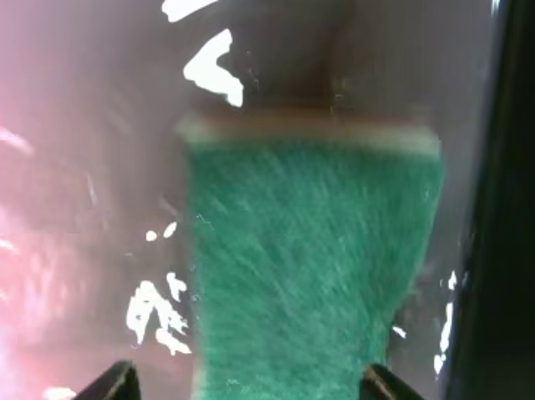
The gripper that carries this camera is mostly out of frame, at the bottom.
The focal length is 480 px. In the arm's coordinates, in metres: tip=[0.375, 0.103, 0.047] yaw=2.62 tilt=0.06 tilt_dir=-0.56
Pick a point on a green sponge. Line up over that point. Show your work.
Green sponge: pixel (315, 208)
Spot straight below the gripper: (255, 287)
Offset right in the image ≈ 0.015 m
Offset up in the image ≈ 0.022 m
Image right, in the arm's axes = (cos(yaw), sin(yaw)) = (cos(2.62), sin(2.62)) = (-0.867, 0.498)
Image up, in the arm's axes = (-sin(yaw), cos(yaw)) = (-0.498, -0.867)
Move = offset right * image right + offset up * image up = 0.015 * (-0.867, 0.498) + 0.022 * (-0.498, -0.867) = (-0.024, -0.012) m
Target = tip + move = (0.375, 0.103) + (-0.024, -0.012) = (0.351, 0.091) m
Distance to move = sqrt((-0.024)^2 + (-0.012)^2) = 0.027 m
Lined up to begin with (within 0.02 m)? 0.027 >= 0.02, so no
